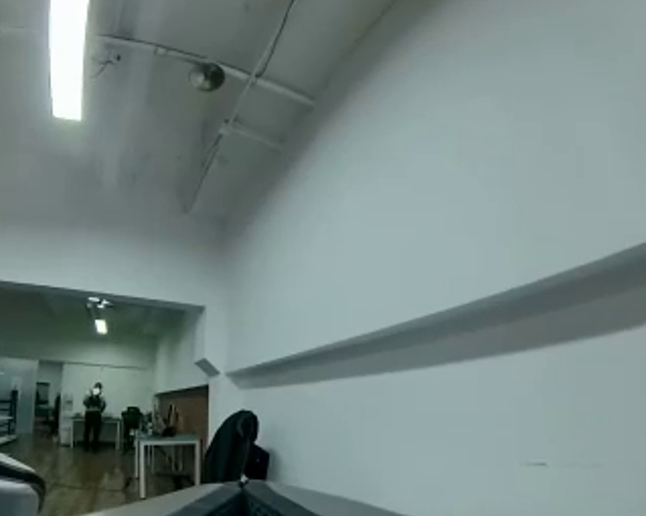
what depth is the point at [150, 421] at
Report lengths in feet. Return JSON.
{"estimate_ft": 12.0}
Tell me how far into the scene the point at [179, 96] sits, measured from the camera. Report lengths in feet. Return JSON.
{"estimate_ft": 6.6}
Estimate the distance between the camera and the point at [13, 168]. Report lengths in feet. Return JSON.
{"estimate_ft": 7.0}
